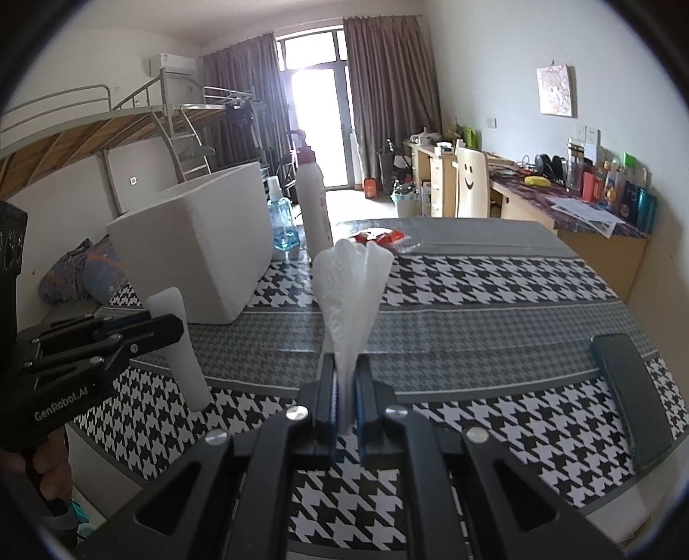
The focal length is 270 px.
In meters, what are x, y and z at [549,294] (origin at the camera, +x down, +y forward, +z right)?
(0.002, 0.272, 0.268)

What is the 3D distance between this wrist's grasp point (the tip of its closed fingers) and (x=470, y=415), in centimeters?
11.9

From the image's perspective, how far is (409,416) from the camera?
0.076 meters

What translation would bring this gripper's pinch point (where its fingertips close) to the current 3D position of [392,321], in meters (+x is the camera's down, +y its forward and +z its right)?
(-0.007, 0.144, 0.048)

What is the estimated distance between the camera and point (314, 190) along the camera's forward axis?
34.2 cm

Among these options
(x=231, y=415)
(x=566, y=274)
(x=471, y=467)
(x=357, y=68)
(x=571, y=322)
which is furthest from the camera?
(x=357, y=68)

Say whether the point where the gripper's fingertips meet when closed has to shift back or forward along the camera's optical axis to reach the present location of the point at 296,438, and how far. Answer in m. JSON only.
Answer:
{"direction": "back", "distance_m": 0.059}

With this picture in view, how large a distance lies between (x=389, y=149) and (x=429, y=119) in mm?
832

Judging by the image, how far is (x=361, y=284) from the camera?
0.453ft

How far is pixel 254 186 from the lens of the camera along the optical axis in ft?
1.093

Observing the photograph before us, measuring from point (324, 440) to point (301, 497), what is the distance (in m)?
0.117

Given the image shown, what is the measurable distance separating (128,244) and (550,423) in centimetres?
47.4

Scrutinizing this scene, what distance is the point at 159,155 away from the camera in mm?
2299

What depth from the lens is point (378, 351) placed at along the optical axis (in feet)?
0.794

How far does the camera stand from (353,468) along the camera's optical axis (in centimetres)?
15.3

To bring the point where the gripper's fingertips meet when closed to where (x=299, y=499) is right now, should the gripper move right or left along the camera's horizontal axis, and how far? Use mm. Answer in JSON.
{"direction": "left", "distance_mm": 32}

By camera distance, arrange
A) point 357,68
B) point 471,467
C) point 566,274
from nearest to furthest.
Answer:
point 471,467 < point 566,274 < point 357,68

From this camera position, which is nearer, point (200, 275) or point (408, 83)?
point (200, 275)

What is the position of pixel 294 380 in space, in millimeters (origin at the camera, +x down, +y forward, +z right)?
(78, 224, -45)

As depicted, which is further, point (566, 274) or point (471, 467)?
point (566, 274)

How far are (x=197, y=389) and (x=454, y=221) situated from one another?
511 millimetres

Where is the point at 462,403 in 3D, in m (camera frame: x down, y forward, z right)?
(0.087, 0.182, 0.093)

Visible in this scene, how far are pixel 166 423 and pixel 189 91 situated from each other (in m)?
4.402

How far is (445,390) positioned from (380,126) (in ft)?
12.304

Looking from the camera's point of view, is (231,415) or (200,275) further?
(200,275)

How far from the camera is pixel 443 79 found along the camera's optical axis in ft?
7.585

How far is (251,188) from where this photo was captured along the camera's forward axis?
32.5 cm
